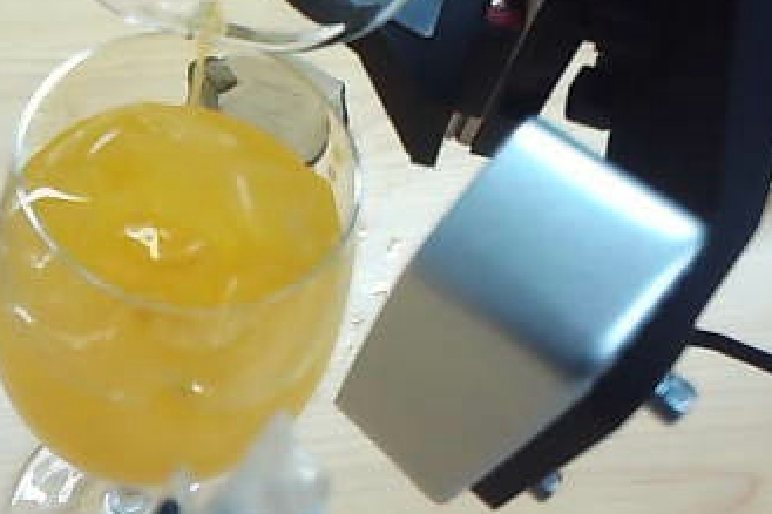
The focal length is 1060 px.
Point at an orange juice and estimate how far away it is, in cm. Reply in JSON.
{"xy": [172, 315], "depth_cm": 19.3}
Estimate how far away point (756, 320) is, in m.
0.447
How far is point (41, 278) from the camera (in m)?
0.201
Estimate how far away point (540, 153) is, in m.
0.113
